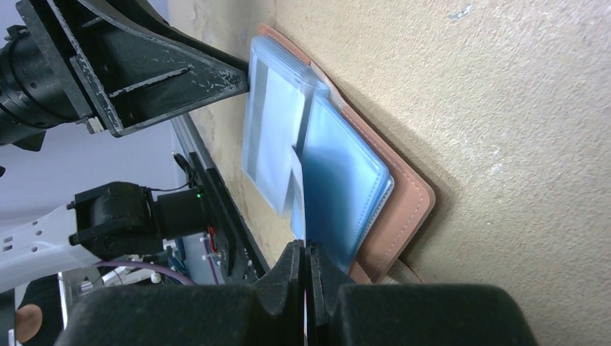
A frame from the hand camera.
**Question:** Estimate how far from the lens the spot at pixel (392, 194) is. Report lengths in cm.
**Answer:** 12.3 centimetres

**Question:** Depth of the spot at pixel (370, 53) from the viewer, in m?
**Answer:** 0.132 metres

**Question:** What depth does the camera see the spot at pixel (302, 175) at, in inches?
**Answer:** 6.7 inches

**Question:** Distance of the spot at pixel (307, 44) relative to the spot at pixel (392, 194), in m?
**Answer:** 0.098 metres

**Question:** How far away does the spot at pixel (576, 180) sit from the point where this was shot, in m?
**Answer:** 0.077 metres

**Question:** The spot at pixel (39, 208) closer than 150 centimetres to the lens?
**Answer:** yes

